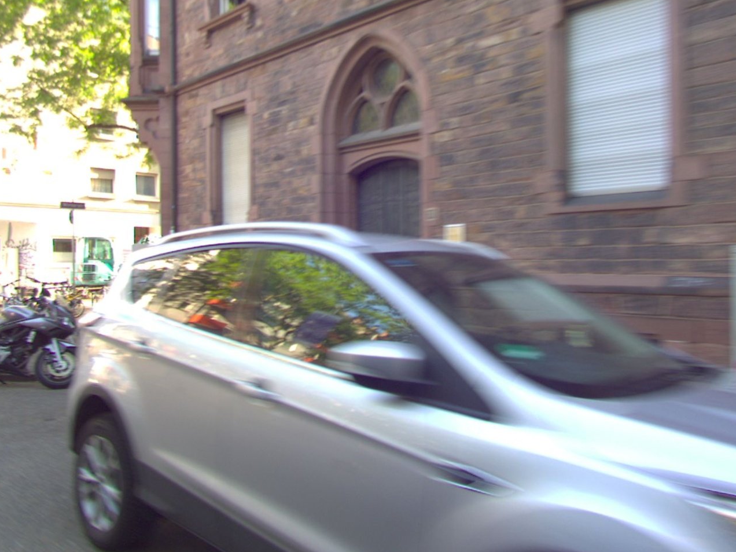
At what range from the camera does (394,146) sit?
7.81 meters

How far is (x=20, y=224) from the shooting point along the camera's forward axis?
25247 millimetres

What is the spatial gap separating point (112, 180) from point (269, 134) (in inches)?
837

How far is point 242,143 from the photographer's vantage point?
987 cm

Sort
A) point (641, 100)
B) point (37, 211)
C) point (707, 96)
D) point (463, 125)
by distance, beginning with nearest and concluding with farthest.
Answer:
point (707, 96) → point (641, 100) → point (463, 125) → point (37, 211)

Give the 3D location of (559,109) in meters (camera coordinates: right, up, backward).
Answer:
(2.00, 1.69, -5.94)

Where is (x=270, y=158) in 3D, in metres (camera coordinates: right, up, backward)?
(-1.55, 1.82, -9.17)

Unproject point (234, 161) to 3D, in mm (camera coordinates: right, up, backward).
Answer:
(-2349, 1964, -10104)

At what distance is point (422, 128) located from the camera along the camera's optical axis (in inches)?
285

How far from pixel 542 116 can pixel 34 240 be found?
25.2m

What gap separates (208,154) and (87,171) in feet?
63.3

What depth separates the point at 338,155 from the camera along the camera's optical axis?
841cm

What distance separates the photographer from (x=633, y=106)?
5.61 metres

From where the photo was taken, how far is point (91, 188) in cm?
2694

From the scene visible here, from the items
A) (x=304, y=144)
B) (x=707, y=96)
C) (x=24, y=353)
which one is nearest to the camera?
(x=707, y=96)

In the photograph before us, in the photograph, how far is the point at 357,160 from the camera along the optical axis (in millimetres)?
8282

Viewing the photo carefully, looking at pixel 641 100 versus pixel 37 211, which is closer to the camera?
pixel 641 100

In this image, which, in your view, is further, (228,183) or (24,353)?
(228,183)

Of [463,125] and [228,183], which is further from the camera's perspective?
[228,183]

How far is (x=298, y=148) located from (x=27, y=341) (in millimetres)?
4382

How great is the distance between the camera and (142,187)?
2859 cm

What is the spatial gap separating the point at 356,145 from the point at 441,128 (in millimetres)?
1662

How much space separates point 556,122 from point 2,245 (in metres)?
26.3
